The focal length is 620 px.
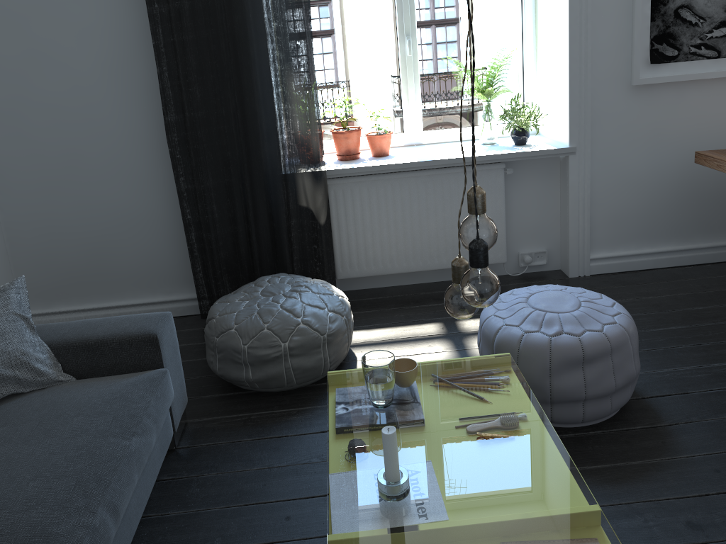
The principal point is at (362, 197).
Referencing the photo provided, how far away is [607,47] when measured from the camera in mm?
3332

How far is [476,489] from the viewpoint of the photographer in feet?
32.1

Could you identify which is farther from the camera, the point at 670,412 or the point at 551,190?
the point at 551,190

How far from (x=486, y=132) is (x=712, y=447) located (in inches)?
80.1

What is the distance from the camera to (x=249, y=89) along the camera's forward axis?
316cm

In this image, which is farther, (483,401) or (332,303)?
(483,401)

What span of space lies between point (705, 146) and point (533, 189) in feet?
3.18

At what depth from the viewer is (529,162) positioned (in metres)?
3.58

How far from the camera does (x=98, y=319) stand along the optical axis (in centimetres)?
237

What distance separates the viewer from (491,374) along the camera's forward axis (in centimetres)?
1003

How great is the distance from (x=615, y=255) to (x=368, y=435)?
8.35 m

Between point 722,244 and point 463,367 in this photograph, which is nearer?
point 722,244

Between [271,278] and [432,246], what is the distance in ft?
3.41

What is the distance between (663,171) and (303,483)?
2.61 meters

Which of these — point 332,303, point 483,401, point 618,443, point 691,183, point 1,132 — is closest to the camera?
point 618,443

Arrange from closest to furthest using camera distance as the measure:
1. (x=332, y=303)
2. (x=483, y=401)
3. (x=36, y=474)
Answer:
(x=36, y=474) < (x=332, y=303) < (x=483, y=401)

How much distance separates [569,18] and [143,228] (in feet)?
8.35

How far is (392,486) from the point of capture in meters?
1.42

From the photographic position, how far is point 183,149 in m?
3.21

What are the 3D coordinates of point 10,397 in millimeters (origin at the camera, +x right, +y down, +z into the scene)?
(-1181, 670, 2090)

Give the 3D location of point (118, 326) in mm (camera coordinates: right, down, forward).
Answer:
(-896, 475, 2291)

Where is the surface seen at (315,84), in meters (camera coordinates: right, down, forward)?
(-0.24, -0.58, 3.19)

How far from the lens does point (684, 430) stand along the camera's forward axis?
2.22m
